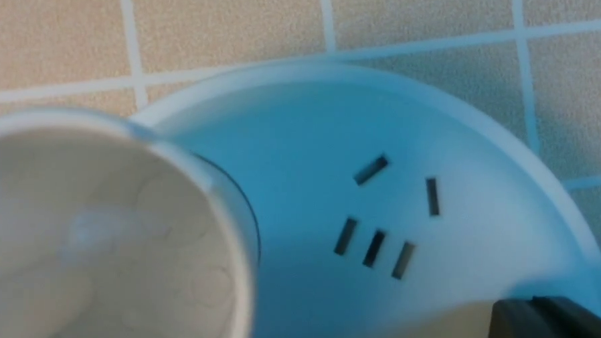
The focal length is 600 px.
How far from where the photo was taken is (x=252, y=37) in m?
0.126

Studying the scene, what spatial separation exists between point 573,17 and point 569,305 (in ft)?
0.208

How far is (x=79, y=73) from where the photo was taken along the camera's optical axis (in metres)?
0.123

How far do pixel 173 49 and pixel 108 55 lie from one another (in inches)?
0.51

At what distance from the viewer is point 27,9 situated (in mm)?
121

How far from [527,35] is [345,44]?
4.0 centimetres

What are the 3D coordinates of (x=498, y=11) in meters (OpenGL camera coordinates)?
(0.042, 0.034, -0.131)

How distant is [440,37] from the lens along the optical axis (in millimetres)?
130

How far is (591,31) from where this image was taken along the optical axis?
0.133 metres

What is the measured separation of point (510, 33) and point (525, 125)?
0.020 metres

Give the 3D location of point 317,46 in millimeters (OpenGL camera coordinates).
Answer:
(4, 26, -128)

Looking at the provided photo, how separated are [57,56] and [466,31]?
85 millimetres

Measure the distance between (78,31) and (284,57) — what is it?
0.041 meters

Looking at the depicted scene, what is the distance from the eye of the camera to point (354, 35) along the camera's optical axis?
12.8 centimetres

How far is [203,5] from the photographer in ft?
0.409

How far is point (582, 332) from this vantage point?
0.319ft

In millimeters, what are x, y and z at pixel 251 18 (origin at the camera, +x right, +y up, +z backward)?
(-10, 31, -126)

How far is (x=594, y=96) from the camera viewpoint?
13.4 cm
